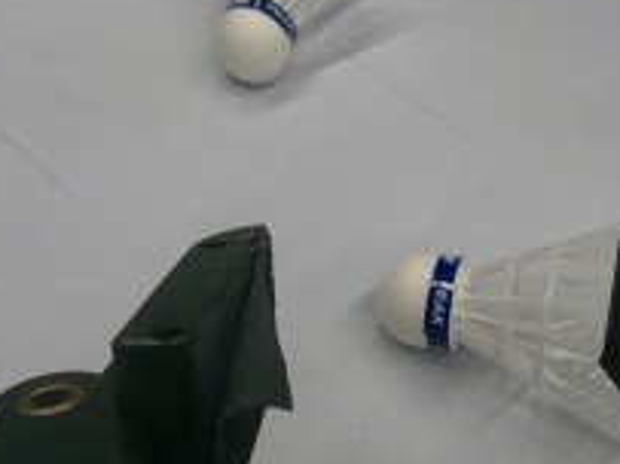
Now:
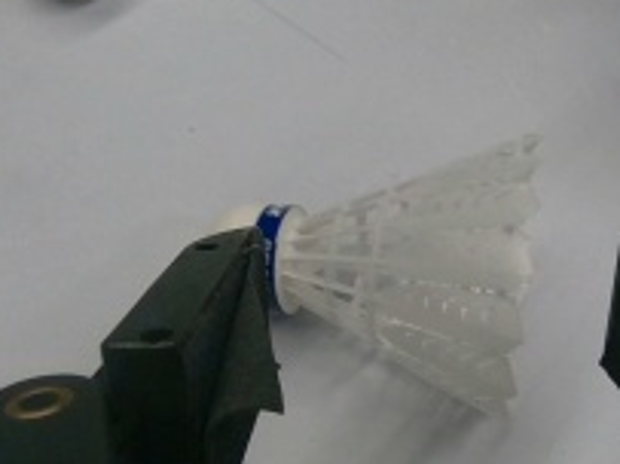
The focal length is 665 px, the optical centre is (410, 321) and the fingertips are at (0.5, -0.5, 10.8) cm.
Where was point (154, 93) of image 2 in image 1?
[322, 163]
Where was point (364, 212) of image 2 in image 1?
[534, 262]
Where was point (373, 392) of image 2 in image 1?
[521, 428]
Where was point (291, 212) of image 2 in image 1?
[462, 261]
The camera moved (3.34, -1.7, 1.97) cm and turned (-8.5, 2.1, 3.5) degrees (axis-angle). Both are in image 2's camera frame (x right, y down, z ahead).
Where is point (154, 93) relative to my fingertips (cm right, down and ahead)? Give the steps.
In image 1: (322, 163)
Lens distortion: small
With the camera's turn undone = (322, 163) rotated by (8.5, -2.1, -3.5) degrees = (279, 60)
Disparity in x = 279 - 154 = 125 px
Pixels from centre = 279 - 410 = -131 px
Depth = (focal length * move right - pixels from centre * move ahead) / disparity = (665 * 3.34 - (-131) * 1.97) / 125 = (2221.1 - (-258.07)) / 125 = 2479.17 / 125 = 19.8 cm
Right of the camera = (x - centre x) * depth / focal length = (154 - 410) * 19.8 / 665 = -7.6 cm
Down from the camera = (y - centre y) * depth / focal length = (93 - 321) * 19.8 / 665 = -6.8 cm
From the fingertips = (right, down, depth) - fingertips = (-7.6, -6.8, 19.8) - (0.5, -0.5, 10.8) = (-8.1, -6.3, 9.0) cm
Would closing now pinch that exact spot? no
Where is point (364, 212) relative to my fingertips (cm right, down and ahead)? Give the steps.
In image 1: (534, 262)
Lens distortion: small
With the camera's turn undone = (534, 262) rotated by (8.5, -2.1, -3.5) degrees = (505, 154)
Disparity in x = 505 - 364 = 141 px
Pixels from centre = 505 - 410 = 95 px
Depth = (focal length * move right - pixels from centre * move ahead) / disparity = (665 * 3.34 - 95 * 1.97) / 141 = (2221.1 - 187.15) / 141 = 2033.95 / 141 = 14.4 cm
Right of the camera = (x - centre x) * depth / focal length = (364 - 410) * 14.4 / 665 = -1.0 cm
Down from the camera = (y - centre y) * depth / focal length = (212 - 321) * 14.4 / 665 = -2.4 cm
From the fingertips = (right, down, depth) - fingertips = (-1.0, -2.4, 14.4) - (0.5, -0.5, 10.8) = (-1.5, -1.9, 3.6) cm
Would closing now pinch that exact spot? no
